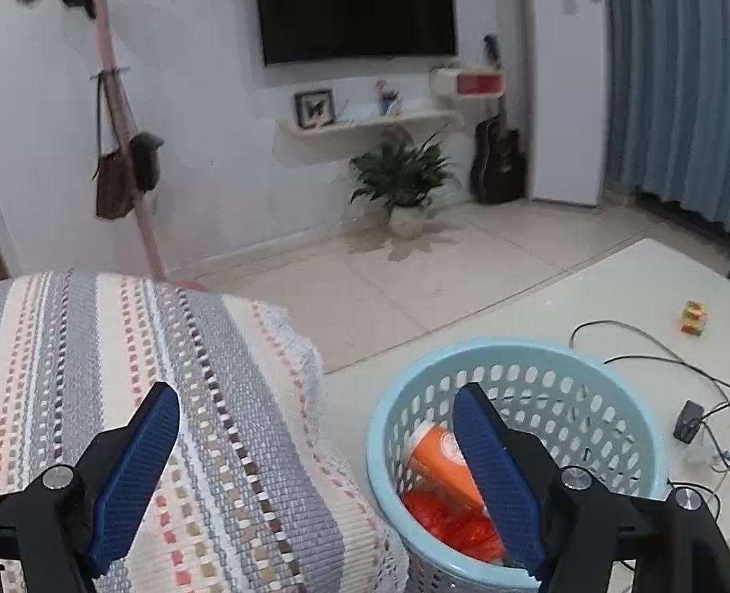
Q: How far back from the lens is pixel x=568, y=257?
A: Approximately 6.3 feet
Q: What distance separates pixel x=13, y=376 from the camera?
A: Approximately 0.9 feet
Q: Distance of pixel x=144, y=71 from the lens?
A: Approximately 4.6 feet
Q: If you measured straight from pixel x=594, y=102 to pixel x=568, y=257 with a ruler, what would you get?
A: Approximately 3.2 feet
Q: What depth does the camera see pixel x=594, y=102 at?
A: Approximately 6.7 feet
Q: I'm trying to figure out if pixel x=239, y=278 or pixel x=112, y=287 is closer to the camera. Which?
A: Pixel x=112, y=287
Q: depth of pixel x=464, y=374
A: Approximately 1.4 feet
